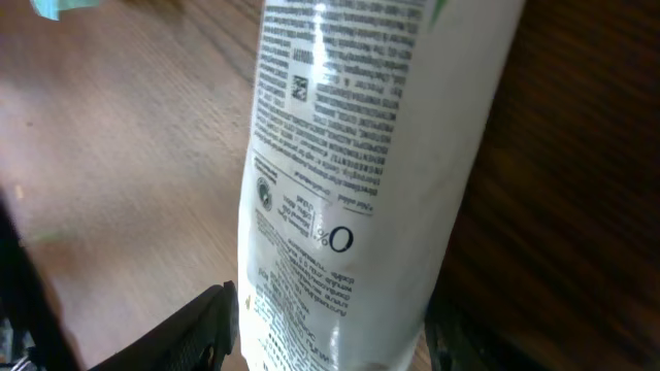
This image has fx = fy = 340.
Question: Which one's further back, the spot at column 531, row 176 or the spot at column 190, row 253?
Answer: the spot at column 190, row 253

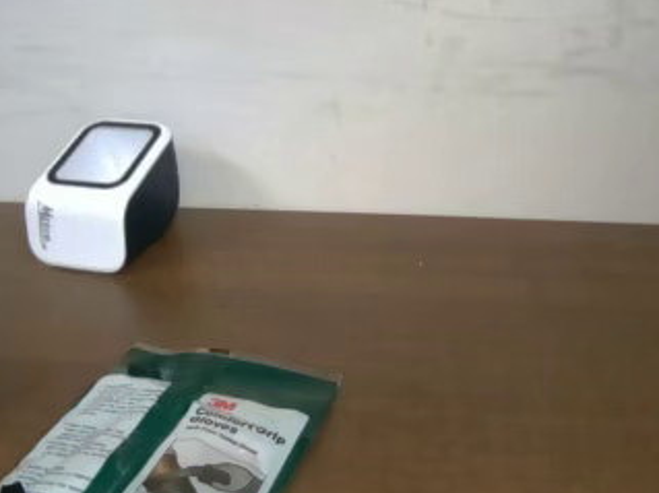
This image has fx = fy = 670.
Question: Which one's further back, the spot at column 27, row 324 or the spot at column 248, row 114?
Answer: the spot at column 248, row 114

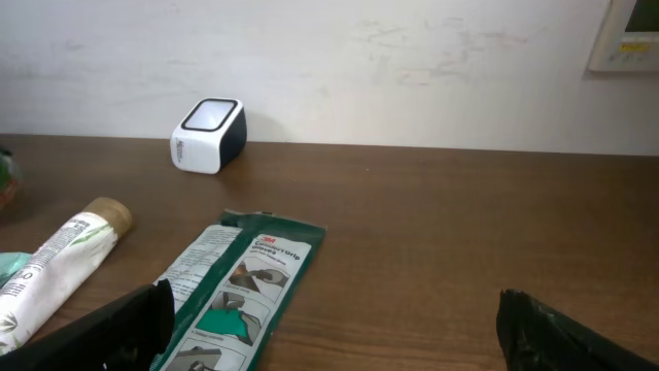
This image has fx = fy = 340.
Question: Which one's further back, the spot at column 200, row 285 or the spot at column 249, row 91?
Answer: the spot at column 249, row 91

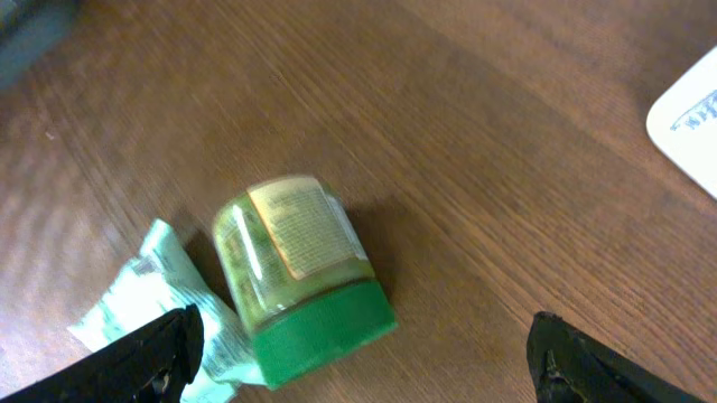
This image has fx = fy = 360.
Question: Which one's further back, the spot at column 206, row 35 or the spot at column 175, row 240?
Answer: the spot at column 206, row 35

